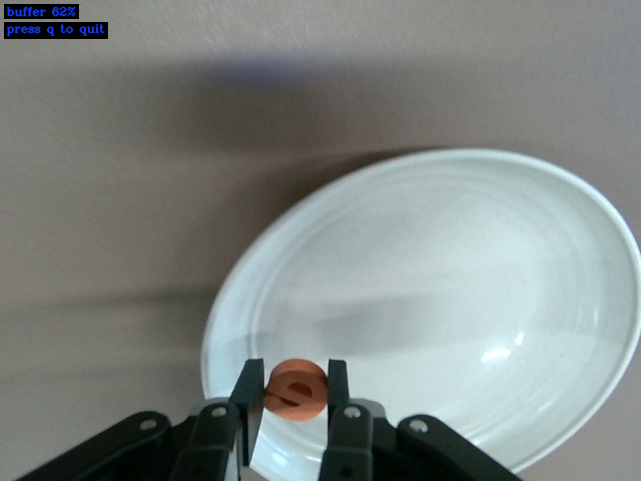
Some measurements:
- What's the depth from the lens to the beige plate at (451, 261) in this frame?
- Estimated at 17.5 cm.
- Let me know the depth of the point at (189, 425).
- Roughly 11.9 cm.
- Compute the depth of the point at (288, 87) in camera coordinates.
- Looks like 14.3 cm.
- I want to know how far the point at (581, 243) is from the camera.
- Its depth is about 16.5 cm.
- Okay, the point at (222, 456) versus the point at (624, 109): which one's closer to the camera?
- Should be the point at (222, 456).
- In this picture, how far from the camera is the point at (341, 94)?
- I'd say 14.6 cm.
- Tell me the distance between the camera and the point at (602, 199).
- It's 14.9 cm away.
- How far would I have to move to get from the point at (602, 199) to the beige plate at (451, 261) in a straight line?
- Just about 6.2 cm.
